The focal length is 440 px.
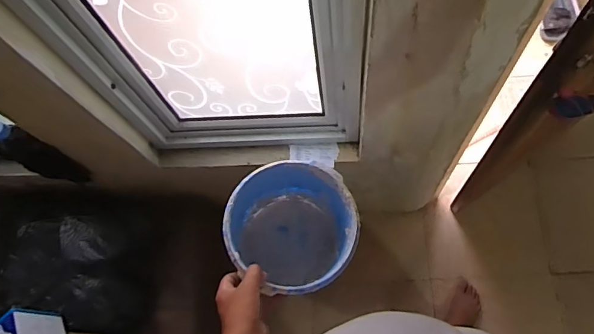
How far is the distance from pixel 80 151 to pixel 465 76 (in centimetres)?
89.2

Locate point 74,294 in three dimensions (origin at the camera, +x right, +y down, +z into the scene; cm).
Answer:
(-57.1, 32.9, 118.9)

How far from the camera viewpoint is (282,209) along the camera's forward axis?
0.95m

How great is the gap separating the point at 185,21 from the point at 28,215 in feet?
2.94

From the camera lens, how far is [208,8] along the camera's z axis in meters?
0.71

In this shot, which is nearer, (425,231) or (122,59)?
(122,59)

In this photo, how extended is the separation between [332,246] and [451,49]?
1.476 ft

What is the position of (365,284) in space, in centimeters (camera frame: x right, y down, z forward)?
(23.3, 39.6, 146.7)

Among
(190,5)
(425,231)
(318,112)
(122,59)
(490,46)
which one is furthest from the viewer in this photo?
(425,231)

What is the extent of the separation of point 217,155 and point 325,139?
285 mm

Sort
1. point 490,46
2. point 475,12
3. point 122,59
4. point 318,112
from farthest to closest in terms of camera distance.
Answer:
point 318,112 → point 122,59 → point 490,46 → point 475,12

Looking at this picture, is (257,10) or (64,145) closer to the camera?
(257,10)

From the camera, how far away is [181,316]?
1.24 metres

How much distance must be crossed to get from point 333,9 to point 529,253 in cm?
130.2

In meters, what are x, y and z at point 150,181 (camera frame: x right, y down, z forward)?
(-0.398, 0.038, 1.238)

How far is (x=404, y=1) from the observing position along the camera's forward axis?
1.815ft

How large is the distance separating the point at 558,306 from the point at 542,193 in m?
0.39

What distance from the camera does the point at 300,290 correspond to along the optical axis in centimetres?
70.0

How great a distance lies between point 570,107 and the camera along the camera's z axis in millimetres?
769

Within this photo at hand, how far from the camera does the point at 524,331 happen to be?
1.51m

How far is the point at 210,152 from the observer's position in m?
1.18

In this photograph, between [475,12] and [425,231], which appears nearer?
[475,12]

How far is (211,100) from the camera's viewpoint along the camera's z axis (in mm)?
999
